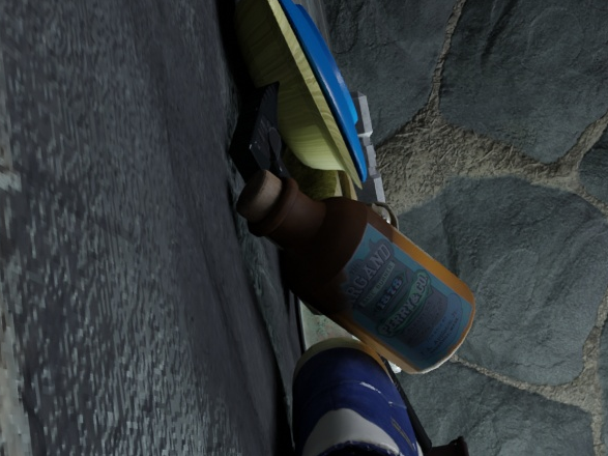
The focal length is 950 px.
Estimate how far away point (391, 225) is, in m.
0.898
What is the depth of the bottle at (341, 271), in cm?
56.8
